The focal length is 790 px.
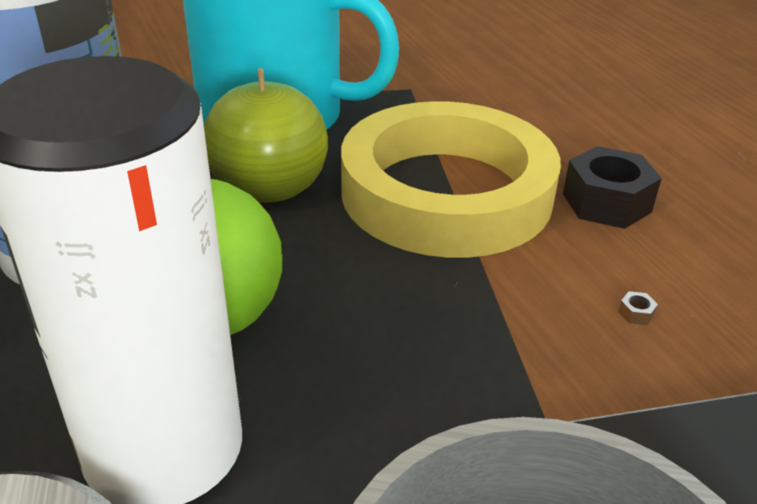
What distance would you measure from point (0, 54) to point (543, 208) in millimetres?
233

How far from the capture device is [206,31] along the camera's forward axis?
0.405 metres

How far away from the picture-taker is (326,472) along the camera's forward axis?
266 millimetres

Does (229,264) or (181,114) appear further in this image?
(229,264)

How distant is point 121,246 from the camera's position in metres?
0.186

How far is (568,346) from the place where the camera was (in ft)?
1.040

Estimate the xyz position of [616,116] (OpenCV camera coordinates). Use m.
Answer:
(0.142, -0.081, 0.472)

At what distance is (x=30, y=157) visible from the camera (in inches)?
6.74

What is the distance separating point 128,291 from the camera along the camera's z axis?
19.4 centimetres

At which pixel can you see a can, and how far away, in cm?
(122, 272), 19.0 cm

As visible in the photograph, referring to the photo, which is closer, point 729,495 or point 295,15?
point 729,495

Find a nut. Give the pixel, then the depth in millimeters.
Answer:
[640,303], 334 millimeters

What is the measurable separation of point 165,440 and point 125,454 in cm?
1.2

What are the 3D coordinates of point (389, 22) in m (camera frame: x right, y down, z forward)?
(0.005, -0.119, 0.409)

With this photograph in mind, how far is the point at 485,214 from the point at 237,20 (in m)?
0.160

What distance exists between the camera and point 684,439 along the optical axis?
0.886ft

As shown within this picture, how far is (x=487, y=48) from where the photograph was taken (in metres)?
0.548

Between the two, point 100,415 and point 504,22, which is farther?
point 504,22

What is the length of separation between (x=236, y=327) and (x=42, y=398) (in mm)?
74
